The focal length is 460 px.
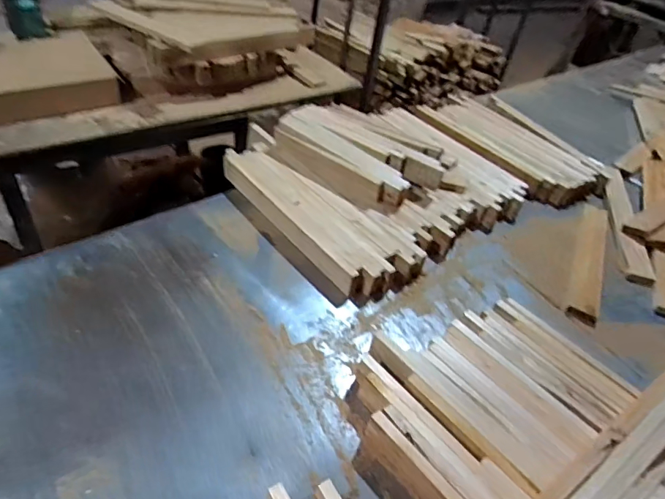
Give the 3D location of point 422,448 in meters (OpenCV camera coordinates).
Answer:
(0.124, 0.277, 0.644)

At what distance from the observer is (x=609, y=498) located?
58.6 cm

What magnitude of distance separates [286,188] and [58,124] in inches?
26.03

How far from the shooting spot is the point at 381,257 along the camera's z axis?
95.4 centimetres

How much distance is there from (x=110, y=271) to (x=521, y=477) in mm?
767

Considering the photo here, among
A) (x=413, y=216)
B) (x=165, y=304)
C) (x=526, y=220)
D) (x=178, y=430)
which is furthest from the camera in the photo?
(x=526, y=220)

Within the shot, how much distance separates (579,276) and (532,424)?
468 mm

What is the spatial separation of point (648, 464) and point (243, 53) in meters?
1.347

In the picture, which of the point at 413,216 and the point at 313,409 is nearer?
the point at 313,409

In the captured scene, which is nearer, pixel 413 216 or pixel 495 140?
pixel 413 216

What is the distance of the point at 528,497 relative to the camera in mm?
612

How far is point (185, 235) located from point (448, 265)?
1.924 feet

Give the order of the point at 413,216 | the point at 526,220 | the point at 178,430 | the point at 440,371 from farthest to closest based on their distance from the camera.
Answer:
the point at 526,220
the point at 413,216
the point at 440,371
the point at 178,430

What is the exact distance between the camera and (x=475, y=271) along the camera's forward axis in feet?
3.522

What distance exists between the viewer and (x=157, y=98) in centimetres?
136.4

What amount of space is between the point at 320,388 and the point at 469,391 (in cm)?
23.3

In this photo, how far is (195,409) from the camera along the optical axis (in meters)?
0.690

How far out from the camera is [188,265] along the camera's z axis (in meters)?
0.919

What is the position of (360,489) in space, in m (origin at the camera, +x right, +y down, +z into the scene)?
(0.037, 0.334, 0.638)

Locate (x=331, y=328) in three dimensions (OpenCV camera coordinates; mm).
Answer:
(-3, 148, 855)

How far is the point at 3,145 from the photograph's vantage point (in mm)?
1066

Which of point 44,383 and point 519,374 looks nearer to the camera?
point 44,383

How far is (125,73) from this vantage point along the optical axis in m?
1.353
